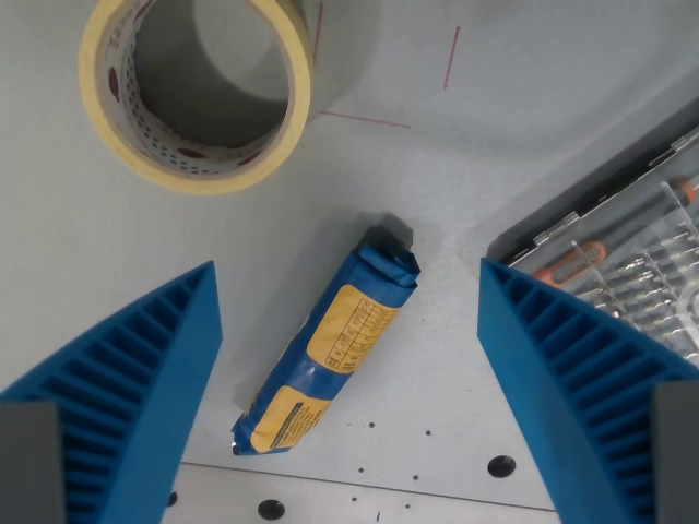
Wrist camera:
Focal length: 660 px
(1) What distance separates the surface at x=144, y=155 from the camera (inches)?
Solution: 11.3
(2) Tell me the distance between the camera and the surface at x=273, y=354. (Unit: inches)
Solution: 15.2
(3) How far into the scene is the blue bag at x=330, y=345, counting from the camera (inches)?
Solution: 13.8
(4) I want to know how far the surface at x=47, y=449 is from the camera. (Unit: inches)
Solution: 3.5
